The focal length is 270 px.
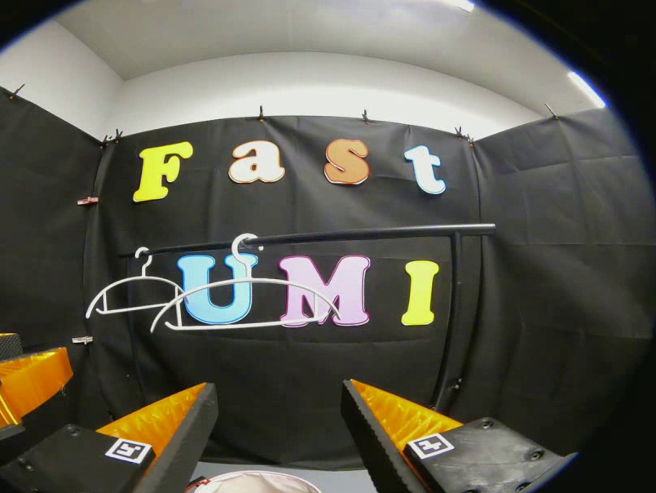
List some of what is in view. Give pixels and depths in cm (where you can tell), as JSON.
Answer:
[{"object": "black rail", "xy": [354, 235], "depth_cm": 41.0}, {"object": "grey floor", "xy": [338, 492]}, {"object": "round white hamper", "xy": [257, 492]}]

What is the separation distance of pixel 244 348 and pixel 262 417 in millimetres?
384

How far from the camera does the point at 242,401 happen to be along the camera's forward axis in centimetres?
85.1

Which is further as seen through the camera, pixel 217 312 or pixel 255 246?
pixel 217 312

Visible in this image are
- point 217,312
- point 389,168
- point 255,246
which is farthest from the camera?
point 389,168

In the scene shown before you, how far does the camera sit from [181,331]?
84.6 centimetres

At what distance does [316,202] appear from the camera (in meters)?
1.048

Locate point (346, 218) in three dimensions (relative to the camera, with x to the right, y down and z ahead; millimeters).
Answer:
(79, -130, 1064)

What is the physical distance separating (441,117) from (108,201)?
1.899 m

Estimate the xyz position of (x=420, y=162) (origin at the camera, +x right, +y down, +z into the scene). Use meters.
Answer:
(0.464, -0.462, 1.167)

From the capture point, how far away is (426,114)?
132.7 cm

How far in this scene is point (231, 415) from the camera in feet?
2.725

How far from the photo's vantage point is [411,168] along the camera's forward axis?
3.805ft

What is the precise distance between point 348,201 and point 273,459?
1418mm

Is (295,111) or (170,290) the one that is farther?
(295,111)

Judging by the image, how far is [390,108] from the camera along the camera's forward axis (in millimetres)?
1277

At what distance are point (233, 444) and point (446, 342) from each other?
115.3 centimetres

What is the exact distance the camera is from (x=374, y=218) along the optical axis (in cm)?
108.9
